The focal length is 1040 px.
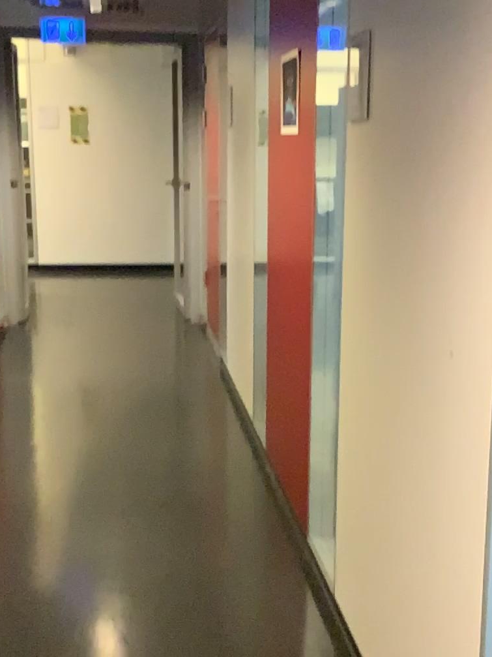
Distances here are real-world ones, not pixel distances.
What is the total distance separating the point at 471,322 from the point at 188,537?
2095 millimetres

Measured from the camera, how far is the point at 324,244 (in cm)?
357

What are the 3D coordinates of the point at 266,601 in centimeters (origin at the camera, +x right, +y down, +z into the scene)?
(6, 85, 324)

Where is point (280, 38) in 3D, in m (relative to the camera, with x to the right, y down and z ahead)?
(0.12, -1.02, 3.70)

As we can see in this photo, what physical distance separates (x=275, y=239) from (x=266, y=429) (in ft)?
2.54

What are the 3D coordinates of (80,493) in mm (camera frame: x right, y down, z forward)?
(-664, 662, 4199)

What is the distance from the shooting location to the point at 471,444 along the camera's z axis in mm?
1935

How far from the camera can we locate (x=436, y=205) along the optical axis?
2.06 metres

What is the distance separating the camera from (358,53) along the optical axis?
270cm

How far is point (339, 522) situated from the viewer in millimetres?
3122

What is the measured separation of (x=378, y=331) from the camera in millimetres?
2616

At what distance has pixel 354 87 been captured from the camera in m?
2.74

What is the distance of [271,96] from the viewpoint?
3.84 metres

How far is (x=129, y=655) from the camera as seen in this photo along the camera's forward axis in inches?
114
